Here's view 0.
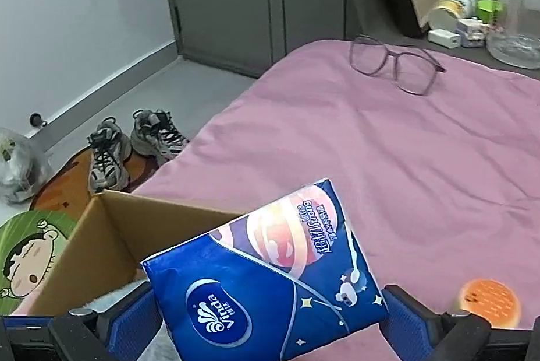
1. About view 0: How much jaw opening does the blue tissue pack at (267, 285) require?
about 6.3 cm
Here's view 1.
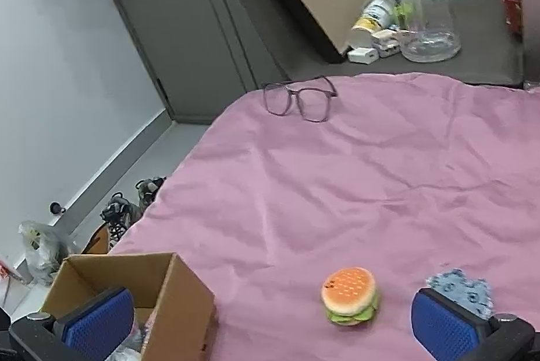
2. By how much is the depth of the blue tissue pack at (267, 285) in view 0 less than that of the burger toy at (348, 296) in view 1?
24.7 cm
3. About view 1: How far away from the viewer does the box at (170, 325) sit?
about 35.9 cm
